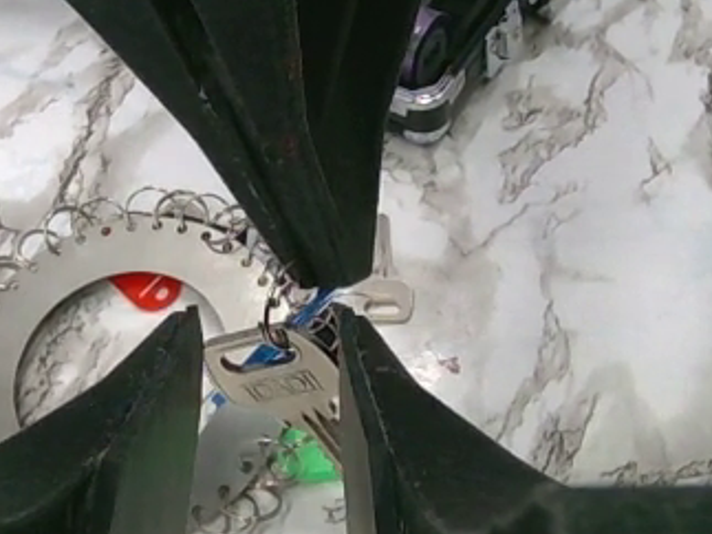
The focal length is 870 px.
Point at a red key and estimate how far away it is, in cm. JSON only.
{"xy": [150, 290], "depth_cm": 36.2}
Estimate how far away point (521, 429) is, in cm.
31.2
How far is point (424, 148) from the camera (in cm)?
39.1
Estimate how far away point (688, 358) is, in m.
0.320
